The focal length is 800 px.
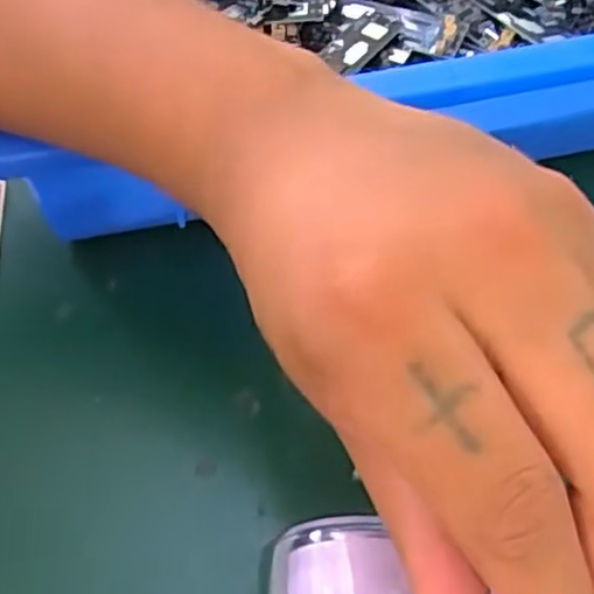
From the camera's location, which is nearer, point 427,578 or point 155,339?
point 427,578

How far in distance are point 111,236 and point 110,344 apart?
0.163 feet

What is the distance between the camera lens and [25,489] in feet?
0.954

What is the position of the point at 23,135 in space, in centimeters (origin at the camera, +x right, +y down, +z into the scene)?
(-9.4, -5.6, 27.3)

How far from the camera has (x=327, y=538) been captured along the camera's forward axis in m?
0.224

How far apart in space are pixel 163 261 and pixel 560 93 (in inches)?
6.94

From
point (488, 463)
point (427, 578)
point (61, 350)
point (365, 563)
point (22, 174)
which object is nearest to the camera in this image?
point (488, 463)

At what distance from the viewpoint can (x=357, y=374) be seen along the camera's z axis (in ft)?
0.491

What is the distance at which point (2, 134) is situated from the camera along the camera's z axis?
277mm

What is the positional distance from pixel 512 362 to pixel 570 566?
0.125 feet

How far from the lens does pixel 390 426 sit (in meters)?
0.149

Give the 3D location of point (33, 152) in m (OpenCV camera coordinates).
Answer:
(-0.093, -0.051, 0.278)

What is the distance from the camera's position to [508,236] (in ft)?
0.491

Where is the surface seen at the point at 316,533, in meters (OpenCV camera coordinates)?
(0.005, 0.061, 0.224)

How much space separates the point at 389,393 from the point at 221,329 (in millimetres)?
180

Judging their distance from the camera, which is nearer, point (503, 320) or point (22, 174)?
point (503, 320)

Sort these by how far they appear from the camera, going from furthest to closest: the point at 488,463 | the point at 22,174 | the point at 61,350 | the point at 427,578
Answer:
the point at 61,350
the point at 22,174
the point at 427,578
the point at 488,463

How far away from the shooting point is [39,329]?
325 mm

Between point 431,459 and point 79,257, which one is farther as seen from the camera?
point 79,257

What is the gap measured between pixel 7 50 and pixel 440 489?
17.4cm

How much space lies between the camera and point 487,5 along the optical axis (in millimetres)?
407

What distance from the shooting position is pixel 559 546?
0.491 feet

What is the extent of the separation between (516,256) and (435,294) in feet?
0.057
